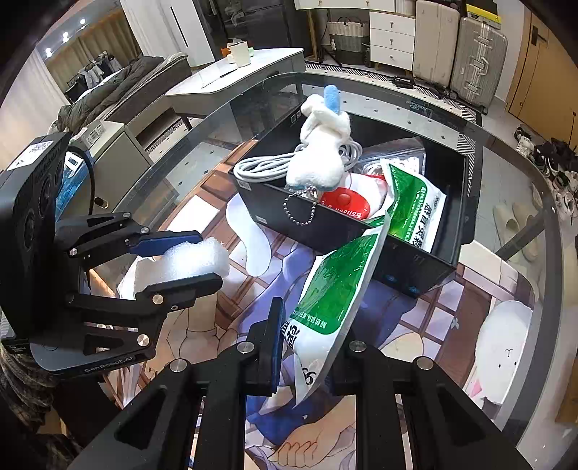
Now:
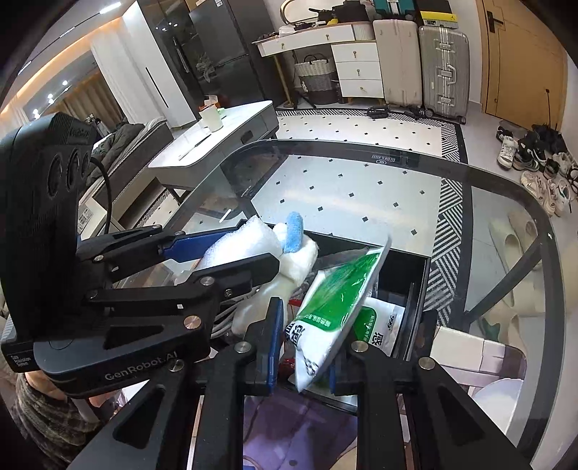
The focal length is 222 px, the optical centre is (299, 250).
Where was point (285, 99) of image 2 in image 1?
[312, 53]
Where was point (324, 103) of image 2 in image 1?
[350, 64]
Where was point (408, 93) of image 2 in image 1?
[436, 72]
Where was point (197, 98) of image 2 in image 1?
[220, 41]
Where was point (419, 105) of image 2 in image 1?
[445, 86]
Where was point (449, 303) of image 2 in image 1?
hidden
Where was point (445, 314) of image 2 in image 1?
hidden
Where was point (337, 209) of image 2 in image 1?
hidden
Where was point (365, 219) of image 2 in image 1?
hidden
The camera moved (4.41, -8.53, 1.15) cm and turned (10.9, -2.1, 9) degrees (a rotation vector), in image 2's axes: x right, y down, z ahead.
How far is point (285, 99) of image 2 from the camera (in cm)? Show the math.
In image 1: (312, 53)
Lens distortion: too large to triangulate
Estimated depth ≈ 184.2 cm
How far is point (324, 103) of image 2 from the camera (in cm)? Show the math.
In image 1: (350, 64)
Lens distortion: too large to triangulate
Estimated depth ≈ 162.4 cm
